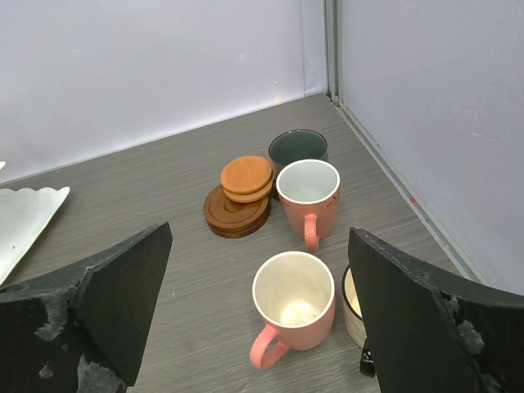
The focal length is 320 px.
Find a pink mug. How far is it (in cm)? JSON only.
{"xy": [293, 284], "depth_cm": 37.3}
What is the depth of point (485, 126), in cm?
35.9
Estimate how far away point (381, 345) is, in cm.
10.6
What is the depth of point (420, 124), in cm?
48.2
